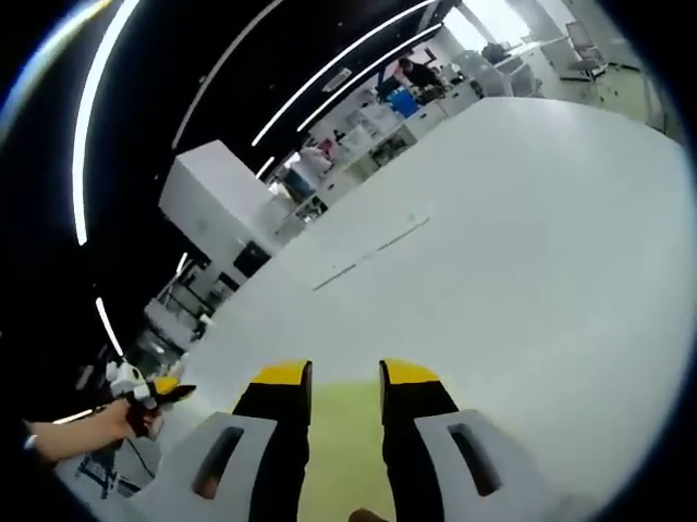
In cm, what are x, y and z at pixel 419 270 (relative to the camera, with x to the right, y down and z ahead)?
(10.1, 1.1, 29.5)

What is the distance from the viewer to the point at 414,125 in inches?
69.89

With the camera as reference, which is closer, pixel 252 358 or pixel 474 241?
pixel 474 241

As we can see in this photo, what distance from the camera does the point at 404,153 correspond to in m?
0.801

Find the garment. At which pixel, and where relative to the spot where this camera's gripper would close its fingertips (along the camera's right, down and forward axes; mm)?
[342,442], offset (-13, 118, 45)

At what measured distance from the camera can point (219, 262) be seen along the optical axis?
10.528 feet

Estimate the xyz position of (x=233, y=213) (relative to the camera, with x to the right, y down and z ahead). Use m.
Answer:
(-1.419, -0.622, 2.685)

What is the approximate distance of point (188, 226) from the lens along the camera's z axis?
2915mm

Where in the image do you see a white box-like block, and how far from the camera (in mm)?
(222, 201), 2626 mm

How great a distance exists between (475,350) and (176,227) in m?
4.032

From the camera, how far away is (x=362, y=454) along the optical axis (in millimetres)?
151

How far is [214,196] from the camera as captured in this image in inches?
100.71

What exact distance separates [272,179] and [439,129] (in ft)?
23.270

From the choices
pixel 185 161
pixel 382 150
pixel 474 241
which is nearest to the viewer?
pixel 474 241

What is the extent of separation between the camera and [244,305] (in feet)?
3.174

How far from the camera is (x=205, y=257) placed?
3.201 meters

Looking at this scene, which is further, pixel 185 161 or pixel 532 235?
pixel 185 161

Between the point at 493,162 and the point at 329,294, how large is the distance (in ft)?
1.302

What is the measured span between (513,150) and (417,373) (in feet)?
1.362

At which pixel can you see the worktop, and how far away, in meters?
(524,249), 0.182 meters
